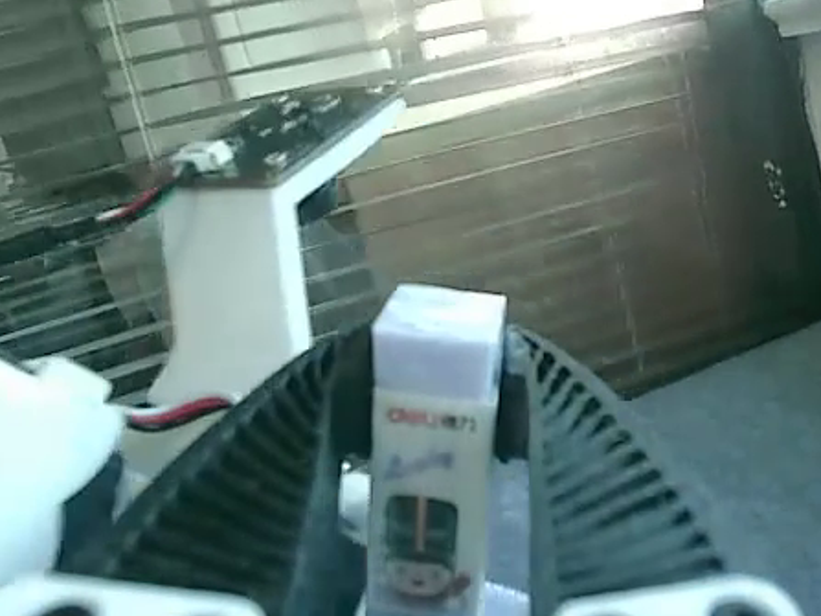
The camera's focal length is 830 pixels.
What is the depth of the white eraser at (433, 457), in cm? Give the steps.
Real size: about 1.7 cm
Opposite edges: (372, 456), (493, 459)
Apparent size = sqrt((493 - 372)^2 + (459 - 456)^2) = 121 px
Distance from the camera = focal length * real size / apparent size = 830 * 1.7 / 121 = 11.7 cm
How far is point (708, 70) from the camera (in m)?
0.70
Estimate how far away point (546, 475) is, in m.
0.10
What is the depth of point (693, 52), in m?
0.70
